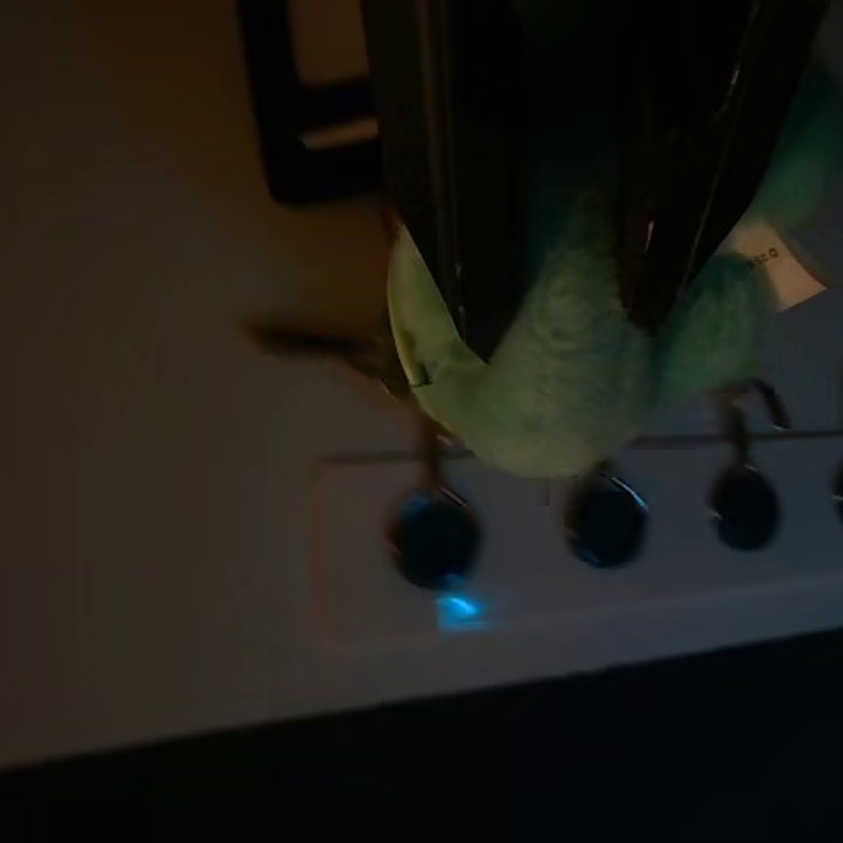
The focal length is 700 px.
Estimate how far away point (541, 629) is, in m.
0.163
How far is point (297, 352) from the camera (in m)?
0.148
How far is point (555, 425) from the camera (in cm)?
9.8
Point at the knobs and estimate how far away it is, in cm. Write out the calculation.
Pixel: (603, 517)
Edge pixels: (572, 551), (635, 492)
Apparent span = √((635 − 572)² + (551 − 492)²) = 86 px
Real span ≈ 2.1 cm
Depth = focal length × real span / apparent span = 700 × 2.1 / 86 = 17.1 cm
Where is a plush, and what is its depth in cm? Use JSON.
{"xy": [562, 376], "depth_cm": 9.2}
